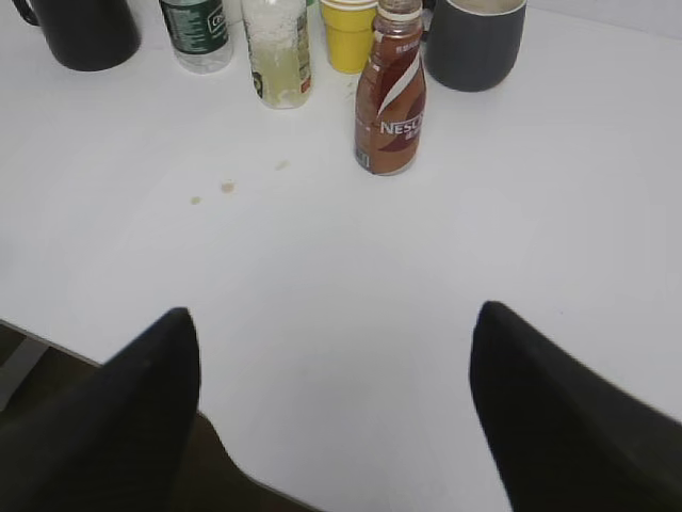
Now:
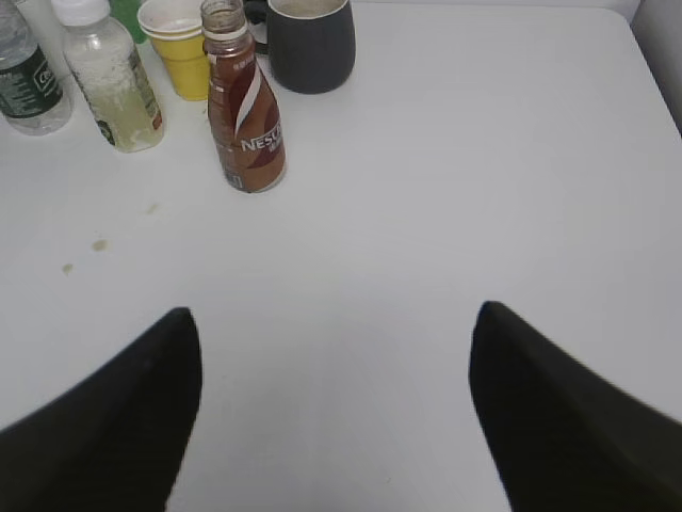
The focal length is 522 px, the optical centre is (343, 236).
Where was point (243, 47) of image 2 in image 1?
[411, 31]
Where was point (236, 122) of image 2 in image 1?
[382, 102]
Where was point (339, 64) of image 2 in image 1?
[496, 66]
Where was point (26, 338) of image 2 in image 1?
[146, 253]
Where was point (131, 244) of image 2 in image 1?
[254, 194]
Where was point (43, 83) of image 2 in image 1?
[214, 26]
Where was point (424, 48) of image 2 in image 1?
[591, 68]
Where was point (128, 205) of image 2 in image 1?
[260, 157]
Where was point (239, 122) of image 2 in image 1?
[385, 103]
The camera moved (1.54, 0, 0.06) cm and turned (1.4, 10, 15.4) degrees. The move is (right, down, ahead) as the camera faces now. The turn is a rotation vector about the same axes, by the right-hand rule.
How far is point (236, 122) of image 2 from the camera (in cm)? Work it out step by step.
Same point in image 1: (382, 102)
Lens distortion: small
With the camera's turn undone = (382, 102) rotated by (-1.4, -10, -15.4) degrees = (256, 121)
Shift in x = 256 - 236 = 20 px
Pixels from centre = 256 - 343 = -87 px
Depth = (focal length · move right - pixels from centre · move ahead) / shift = (522 · 1.54 - (-87) · 0.06) / 20 = (803.88 - (-5.22)) / 20 = 809.1 / 20 = 40.5 cm
